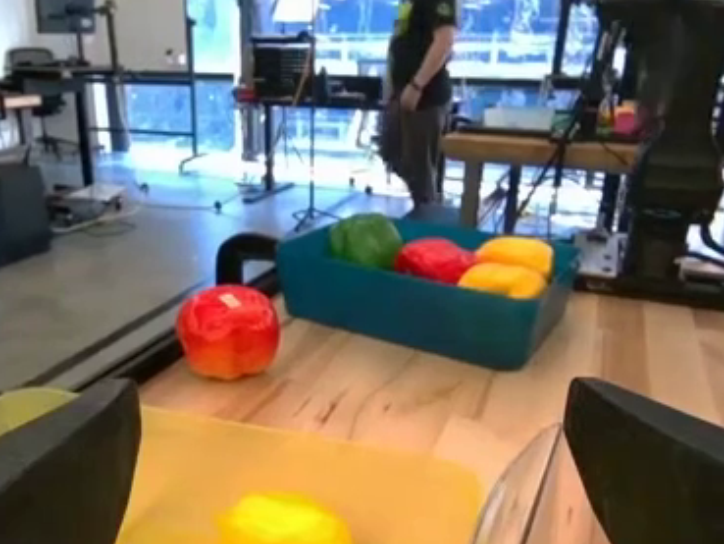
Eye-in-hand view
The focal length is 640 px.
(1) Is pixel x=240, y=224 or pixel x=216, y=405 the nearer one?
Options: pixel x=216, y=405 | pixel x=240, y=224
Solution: pixel x=216, y=405
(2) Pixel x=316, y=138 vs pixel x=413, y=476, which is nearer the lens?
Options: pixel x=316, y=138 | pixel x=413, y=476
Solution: pixel x=413, y=476
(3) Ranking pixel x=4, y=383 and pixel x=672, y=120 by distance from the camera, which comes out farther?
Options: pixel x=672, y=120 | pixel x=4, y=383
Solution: pixel x=4, y=383
